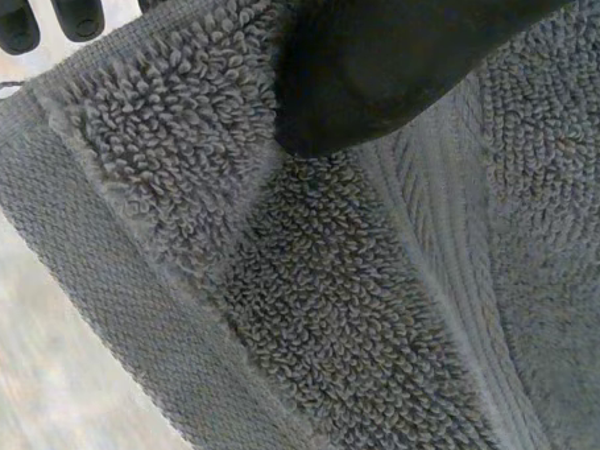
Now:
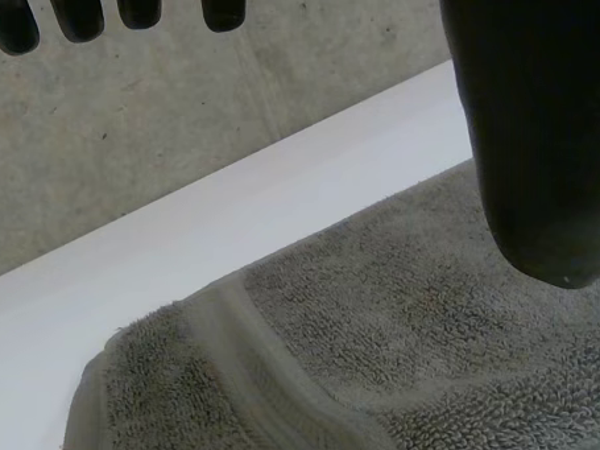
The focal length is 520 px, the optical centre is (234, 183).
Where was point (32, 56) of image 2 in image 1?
[172, 269]
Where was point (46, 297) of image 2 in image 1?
out of view
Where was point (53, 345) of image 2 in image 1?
out of view
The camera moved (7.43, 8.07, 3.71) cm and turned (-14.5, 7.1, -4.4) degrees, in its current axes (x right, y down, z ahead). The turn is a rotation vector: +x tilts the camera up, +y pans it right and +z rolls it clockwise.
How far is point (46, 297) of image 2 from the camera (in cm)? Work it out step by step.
In image 1: out of view, so can't triangulate
Depth ≈ 49.3 cm
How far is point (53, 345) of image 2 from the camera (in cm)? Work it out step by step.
In image 1: out of view, so can't triangulate
Depth ≈ 39.2 cm
